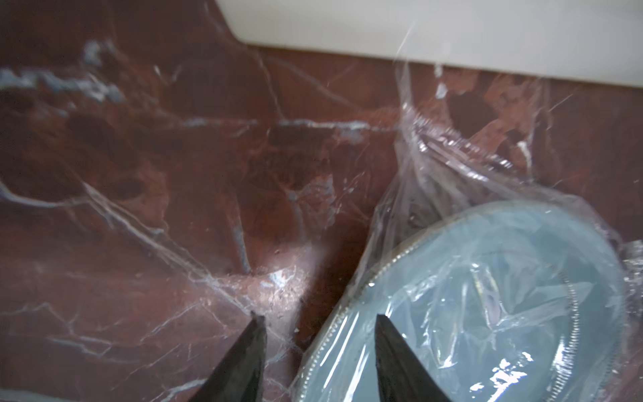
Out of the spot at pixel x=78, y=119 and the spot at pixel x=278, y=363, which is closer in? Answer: spot at pixel x=78, y=119
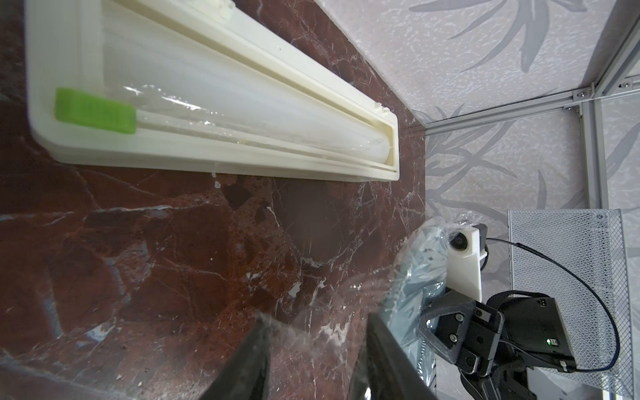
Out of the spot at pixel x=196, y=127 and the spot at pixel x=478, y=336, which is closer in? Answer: spot at pixel x=196, y=127
